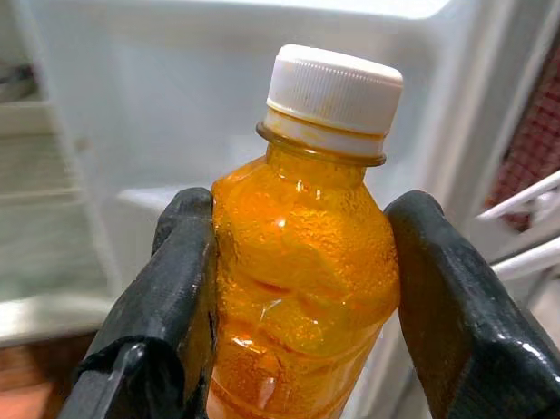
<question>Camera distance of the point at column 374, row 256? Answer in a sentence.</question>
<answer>The point at column 374, row 256 has a depth from the camera of 0.080 meters.</answer>
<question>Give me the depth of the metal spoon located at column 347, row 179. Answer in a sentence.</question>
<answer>I can't answer that: there isn't a metal spoon in the photo.</answer>
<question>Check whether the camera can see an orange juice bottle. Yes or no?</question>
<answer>yes</answer>
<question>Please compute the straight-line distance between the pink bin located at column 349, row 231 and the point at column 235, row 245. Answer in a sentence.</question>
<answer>I can't see the pink bin here.</answer>
